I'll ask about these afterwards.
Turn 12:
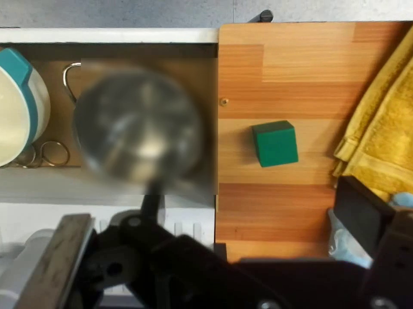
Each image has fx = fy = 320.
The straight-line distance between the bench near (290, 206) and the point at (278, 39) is 147 millimeters.
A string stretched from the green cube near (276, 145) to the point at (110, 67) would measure 210 millimeters.
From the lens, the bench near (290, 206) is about 293 millimeters away.
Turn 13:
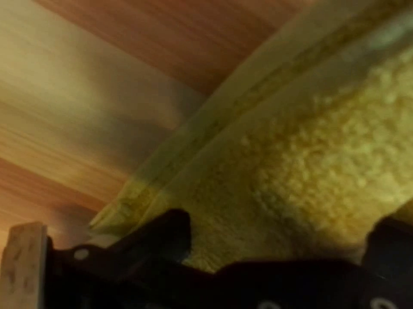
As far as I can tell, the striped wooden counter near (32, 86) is 105 millimeters from the camera.
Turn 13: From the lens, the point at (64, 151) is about 117 millimeters away.
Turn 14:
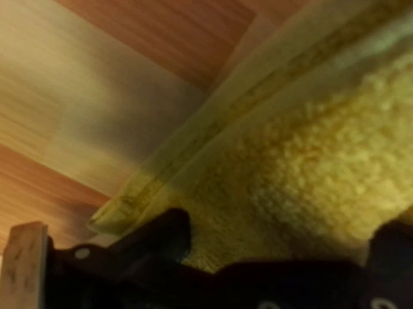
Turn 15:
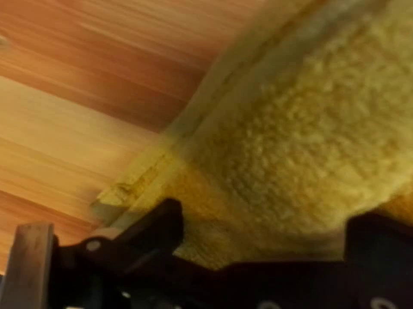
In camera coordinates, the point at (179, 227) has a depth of 130 millimeters.
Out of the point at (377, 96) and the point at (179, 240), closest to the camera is the point at (377, 96).
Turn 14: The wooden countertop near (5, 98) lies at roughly 111 millimeters from the camera.
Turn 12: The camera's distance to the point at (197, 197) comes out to 320 millimeters.
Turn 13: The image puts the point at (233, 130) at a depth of 107 millimeters.
